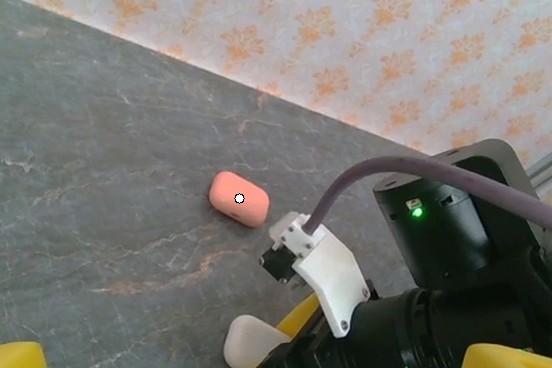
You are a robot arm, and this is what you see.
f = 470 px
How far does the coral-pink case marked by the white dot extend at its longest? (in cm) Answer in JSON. {"result_cm": 6}
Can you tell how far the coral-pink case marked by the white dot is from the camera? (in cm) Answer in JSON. {"result_cm": 44}
